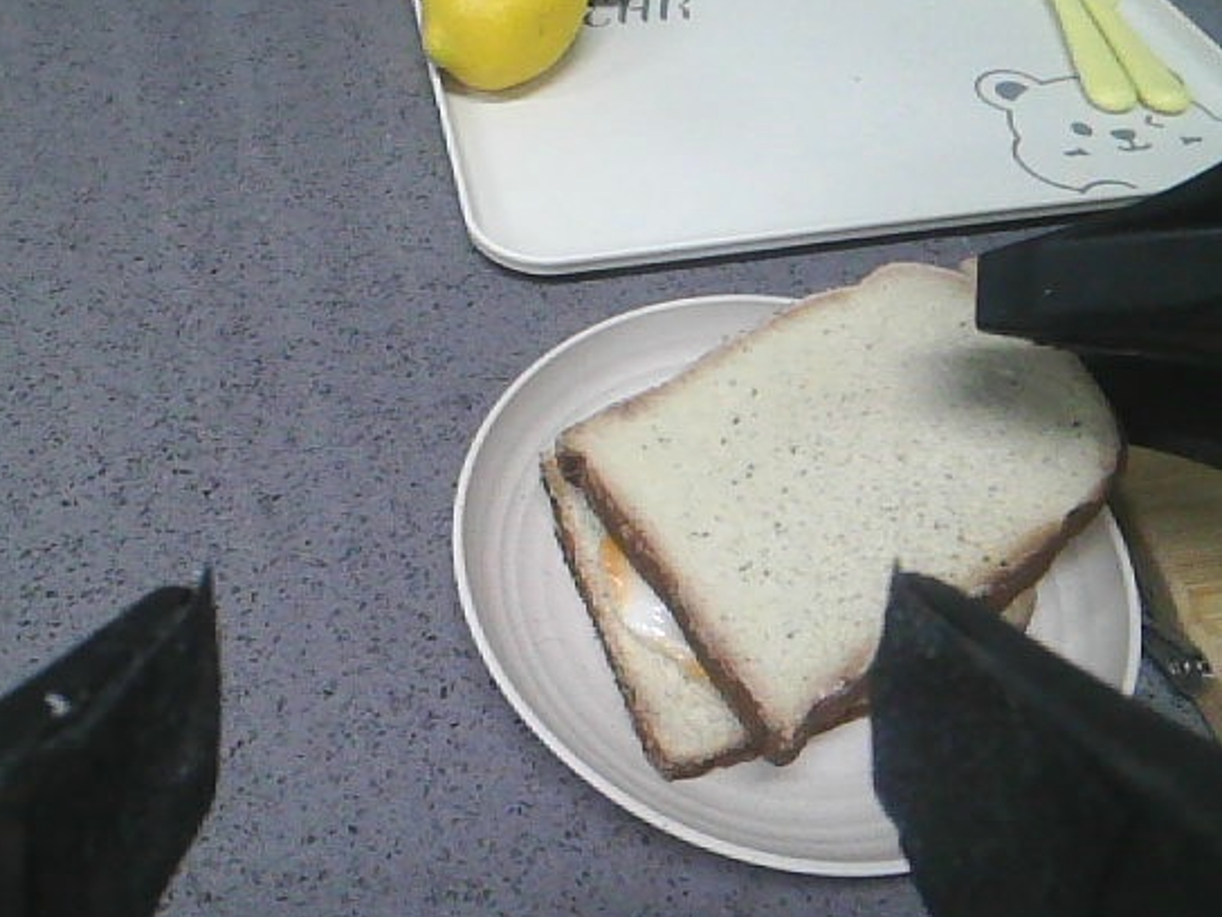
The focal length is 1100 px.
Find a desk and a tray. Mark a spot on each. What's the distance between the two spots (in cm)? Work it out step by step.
Desk: at (111, 286), depth ≈ 42.6 cm
Tray: at (789, 109), depth ≈ 50.9 cm
Gap across the image ≈ 29.4 cm
Depth gap = 50.9 − 42.6 = 8.3 cm
Total distance = √(gap across the image² + depth gap²) = √(29.4² + 8.3²) = 30.5 cm
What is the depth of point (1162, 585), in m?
0.333
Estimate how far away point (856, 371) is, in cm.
33.1
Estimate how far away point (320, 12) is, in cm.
56.1
